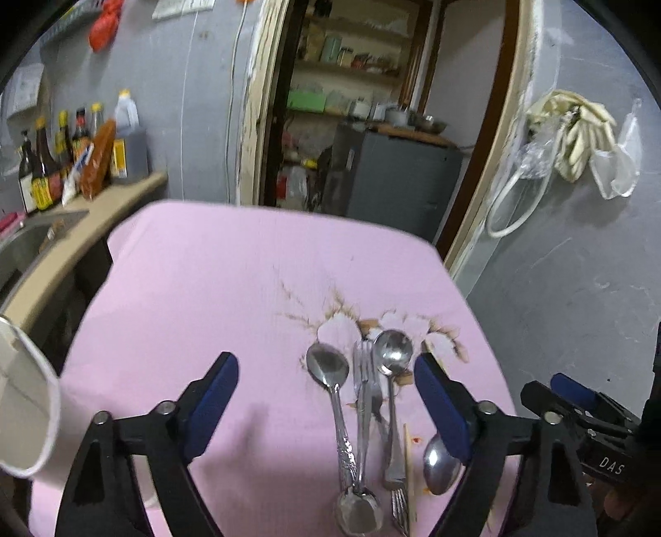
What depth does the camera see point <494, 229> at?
about 69.5 cm
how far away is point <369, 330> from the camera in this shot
about 27.2 cm
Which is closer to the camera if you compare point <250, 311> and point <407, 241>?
point <250, 311>
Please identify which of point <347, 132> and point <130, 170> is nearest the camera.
point <130, 170>
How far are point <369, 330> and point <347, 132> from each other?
about 110.1 cm
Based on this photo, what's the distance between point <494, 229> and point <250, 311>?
about 80.2 cm
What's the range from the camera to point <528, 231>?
about 59.6 cm
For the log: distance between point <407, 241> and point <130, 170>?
about 64.6 cm
